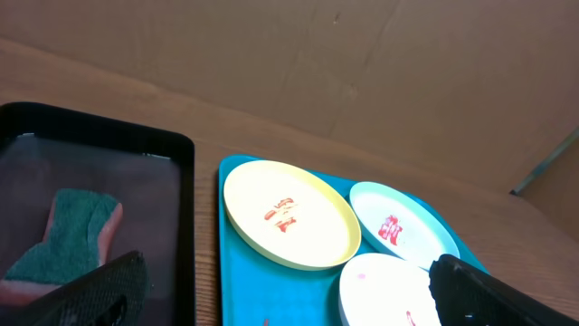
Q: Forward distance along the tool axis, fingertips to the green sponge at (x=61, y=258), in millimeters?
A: 87 millimeters
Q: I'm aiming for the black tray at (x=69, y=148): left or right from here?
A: Left
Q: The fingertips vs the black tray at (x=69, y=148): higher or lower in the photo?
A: Lower
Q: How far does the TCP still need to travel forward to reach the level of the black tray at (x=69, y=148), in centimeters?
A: 22.5 centimeters
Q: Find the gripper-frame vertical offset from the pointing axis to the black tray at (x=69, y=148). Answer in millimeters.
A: Down: 55 millimeters
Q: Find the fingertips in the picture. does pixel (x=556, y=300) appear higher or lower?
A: Lower
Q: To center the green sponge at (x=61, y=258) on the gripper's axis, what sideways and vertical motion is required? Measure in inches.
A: Left: 6.5 inches / down: 3.2 inches
